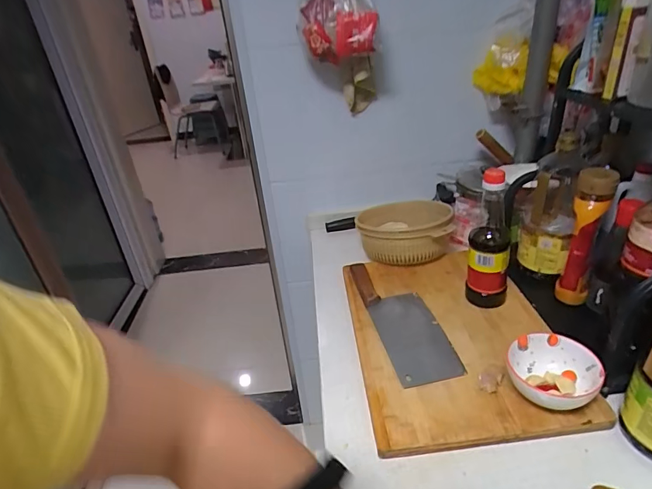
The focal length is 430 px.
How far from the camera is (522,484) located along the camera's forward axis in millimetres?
511

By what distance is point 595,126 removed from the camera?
0.756 metres

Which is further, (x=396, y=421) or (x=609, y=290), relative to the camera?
(x=609, y=290)

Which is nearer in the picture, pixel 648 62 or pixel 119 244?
pixel 648 62

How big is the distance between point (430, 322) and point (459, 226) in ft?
1.029

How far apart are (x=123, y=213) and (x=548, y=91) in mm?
2443

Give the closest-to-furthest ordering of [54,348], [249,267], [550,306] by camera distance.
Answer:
[54,348], [550,306], [249,267]

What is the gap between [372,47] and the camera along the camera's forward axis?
34.06 inches

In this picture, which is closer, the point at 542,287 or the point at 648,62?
the point at 648,62

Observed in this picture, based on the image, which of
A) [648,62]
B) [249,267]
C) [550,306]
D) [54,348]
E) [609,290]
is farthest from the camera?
[249,267]

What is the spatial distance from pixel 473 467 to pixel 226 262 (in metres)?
2.102

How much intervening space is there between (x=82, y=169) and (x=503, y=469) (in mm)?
2659

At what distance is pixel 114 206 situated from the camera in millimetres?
2574

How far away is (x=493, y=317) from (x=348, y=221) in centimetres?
44.4

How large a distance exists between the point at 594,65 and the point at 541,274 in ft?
1.164

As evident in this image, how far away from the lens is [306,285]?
1194mm

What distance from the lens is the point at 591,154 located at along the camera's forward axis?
773mm

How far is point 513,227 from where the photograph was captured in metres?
0.888

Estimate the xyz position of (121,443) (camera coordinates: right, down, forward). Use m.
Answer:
(-0.109, 0.107, 0.232)

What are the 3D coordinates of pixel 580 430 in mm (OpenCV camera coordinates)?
(327, 238, 553)

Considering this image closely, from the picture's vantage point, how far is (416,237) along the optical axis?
33.78 inches

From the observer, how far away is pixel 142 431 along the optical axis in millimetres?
232

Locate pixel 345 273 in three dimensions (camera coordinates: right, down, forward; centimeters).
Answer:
(4.1, 6.0, 89.4)
